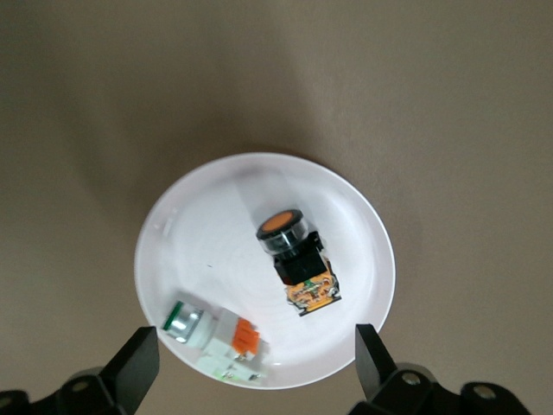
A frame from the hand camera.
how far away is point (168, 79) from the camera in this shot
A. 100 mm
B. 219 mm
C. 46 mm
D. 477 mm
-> B. 219 mm
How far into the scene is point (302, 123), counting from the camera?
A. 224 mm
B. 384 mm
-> A. 224 mm
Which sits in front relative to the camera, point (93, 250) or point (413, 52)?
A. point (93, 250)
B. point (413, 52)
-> B. point (413, 52)
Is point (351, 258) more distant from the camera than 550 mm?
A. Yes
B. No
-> B. No
